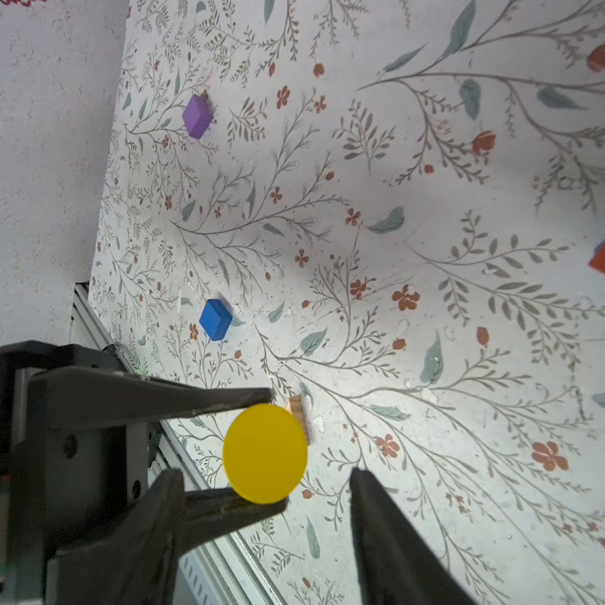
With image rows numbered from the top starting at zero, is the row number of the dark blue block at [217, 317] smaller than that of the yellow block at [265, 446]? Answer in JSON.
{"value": "yes"}
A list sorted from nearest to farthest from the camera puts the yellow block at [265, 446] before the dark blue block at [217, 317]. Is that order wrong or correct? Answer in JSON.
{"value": "correct"}
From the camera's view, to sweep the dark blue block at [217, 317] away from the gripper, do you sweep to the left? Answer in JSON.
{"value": "yes"}
